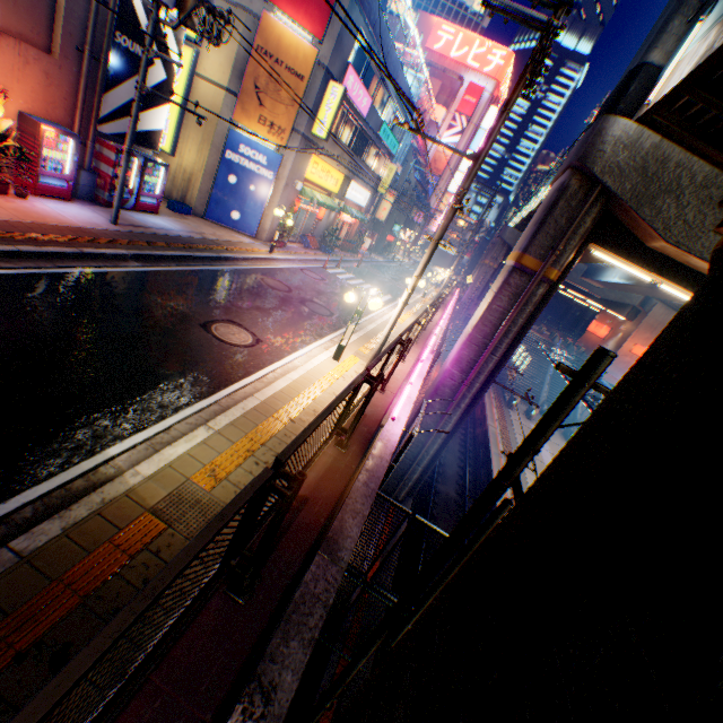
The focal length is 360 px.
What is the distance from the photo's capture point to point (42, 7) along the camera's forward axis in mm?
9836

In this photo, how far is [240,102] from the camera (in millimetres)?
16359

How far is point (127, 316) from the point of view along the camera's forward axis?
800 cm

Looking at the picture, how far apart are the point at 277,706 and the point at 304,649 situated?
51 centimetres

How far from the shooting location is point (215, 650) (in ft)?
8.42

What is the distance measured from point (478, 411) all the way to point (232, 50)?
29890 millimetres

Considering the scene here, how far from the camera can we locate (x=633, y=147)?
10.2 m

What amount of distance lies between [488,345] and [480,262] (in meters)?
46.2

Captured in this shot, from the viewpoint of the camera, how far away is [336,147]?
2191 cm

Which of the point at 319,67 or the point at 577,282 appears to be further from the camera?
the point at 577,282

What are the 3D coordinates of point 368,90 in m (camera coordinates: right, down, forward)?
(0.47, -17.39, 23.23)

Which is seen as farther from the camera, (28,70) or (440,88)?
(440,88)

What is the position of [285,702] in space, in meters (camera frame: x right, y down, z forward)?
(-0.66, 2.94, 3.12)

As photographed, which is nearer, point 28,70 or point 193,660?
point 193,660

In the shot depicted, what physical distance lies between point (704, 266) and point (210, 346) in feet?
46.1

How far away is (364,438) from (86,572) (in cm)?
363

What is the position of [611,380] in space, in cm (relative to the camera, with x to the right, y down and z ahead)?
(2215, 165, 3200)

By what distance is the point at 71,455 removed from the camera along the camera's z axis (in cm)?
466

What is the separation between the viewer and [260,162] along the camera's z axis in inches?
706

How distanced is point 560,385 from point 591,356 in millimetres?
43124

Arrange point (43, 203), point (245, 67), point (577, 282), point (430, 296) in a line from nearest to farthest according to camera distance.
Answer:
point (43, 203), point (245, 67), point (430, 296), point (577, 282)

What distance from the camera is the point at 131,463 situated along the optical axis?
4930 mm

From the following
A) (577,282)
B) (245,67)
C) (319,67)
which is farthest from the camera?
(577,282)
